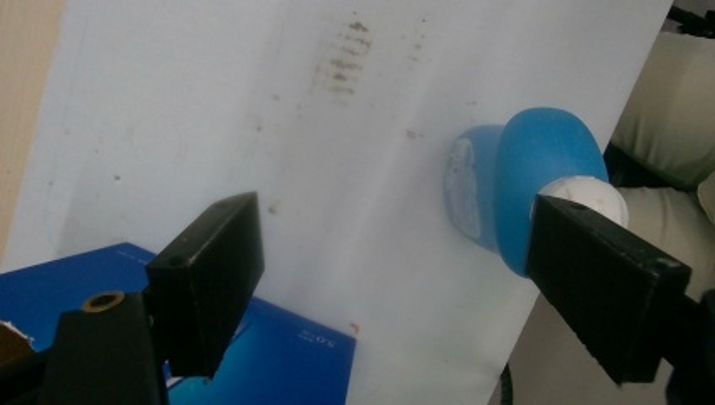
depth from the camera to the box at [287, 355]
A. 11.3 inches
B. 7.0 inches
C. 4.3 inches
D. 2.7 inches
A
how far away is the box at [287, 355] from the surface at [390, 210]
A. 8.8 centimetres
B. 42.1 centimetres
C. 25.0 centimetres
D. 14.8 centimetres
D
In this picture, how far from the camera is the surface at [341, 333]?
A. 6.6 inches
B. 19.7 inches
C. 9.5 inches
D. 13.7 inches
D
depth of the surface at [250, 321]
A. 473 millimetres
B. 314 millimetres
B
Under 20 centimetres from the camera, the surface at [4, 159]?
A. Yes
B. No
B
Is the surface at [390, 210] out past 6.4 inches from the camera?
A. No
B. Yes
B
